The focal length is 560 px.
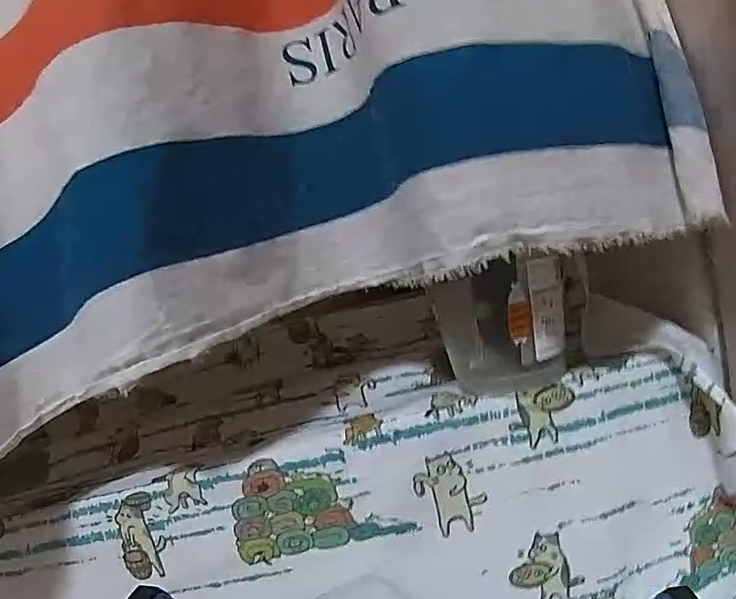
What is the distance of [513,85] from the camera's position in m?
0.270

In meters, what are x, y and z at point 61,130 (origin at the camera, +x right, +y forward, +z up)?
(-0.163, 0.261, 0.099)

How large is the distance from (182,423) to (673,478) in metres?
0.362

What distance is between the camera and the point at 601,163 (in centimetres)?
27.7

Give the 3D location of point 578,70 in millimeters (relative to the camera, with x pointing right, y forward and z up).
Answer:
(110, 276, 132)

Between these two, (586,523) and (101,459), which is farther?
(101,459)

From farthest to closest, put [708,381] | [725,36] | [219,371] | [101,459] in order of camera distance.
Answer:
[219,371] > [101,459] > [708,381] > [725,36]

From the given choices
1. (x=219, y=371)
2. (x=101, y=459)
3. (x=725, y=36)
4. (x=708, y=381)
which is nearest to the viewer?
(x=725, y=36)

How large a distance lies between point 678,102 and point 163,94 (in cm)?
28.6

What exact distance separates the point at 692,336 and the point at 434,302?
18.4 centimetres

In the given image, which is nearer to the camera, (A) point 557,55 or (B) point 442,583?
(A) point 557,55

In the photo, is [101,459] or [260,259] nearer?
[260,259]

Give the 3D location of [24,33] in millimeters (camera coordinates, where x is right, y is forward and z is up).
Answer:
(-212, 273, 179)

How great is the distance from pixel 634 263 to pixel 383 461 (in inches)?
9.77

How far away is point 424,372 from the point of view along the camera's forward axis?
416 millimetres

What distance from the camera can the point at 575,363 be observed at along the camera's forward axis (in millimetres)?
348

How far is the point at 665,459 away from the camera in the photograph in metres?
0.326

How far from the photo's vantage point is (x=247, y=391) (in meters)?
0.438

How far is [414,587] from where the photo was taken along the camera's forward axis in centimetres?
30.6

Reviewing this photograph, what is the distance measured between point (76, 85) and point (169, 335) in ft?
0.491

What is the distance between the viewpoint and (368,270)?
1.157 feet

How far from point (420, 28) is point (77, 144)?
18.3 centimetres

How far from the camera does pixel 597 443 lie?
32.0 cm
